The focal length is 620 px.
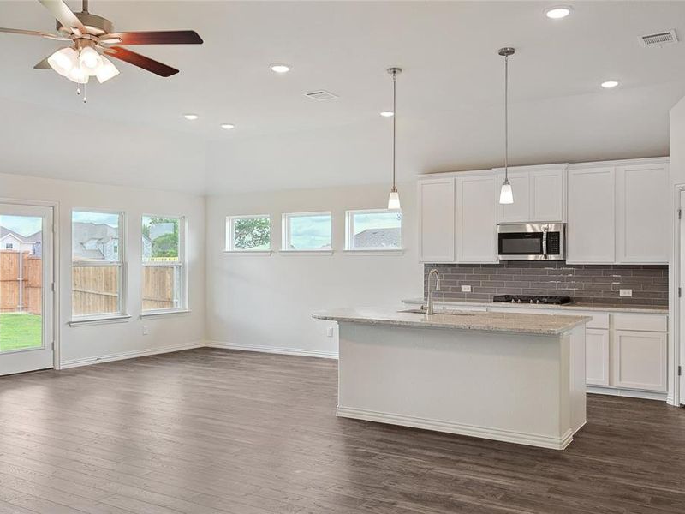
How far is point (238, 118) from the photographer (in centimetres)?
712

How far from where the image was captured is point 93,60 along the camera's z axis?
352 centimetres

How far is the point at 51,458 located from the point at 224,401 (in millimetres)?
1940

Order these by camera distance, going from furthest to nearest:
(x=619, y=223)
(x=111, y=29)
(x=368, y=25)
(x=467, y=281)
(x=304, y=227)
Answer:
1. (x=304, y=227)
2. (x=467, y=281)
3. (x=619, y=223)
4. (x=368, y=25)
5. (x=111, y=29)

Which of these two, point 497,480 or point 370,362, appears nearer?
point 497,480

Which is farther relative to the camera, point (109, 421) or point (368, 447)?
point (109, 421)

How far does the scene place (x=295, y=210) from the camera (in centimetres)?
922

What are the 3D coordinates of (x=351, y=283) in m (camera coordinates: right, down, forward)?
(0.13, 0.38, 8.69)

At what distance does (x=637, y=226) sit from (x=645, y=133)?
969 millimetres

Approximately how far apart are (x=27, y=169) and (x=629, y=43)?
21.5 ft

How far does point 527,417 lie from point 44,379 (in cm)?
545

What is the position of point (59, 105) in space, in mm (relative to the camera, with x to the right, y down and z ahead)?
(-3049, -1629, 6741)

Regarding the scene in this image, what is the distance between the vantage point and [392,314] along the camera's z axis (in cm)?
513

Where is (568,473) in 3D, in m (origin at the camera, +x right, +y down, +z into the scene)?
(1.45, 1.38, 3.92)

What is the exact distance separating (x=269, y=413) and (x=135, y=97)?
340cm

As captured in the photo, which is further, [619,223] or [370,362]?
[619,223]

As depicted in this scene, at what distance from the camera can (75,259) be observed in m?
8.23

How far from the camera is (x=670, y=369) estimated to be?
5.87 meters

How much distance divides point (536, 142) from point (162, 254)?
225 inches

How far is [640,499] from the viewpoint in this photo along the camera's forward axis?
3479 mm

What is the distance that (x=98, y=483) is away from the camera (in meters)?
3.83

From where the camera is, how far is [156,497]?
11.8 ft

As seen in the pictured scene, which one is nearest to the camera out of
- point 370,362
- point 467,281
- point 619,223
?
point 370,362
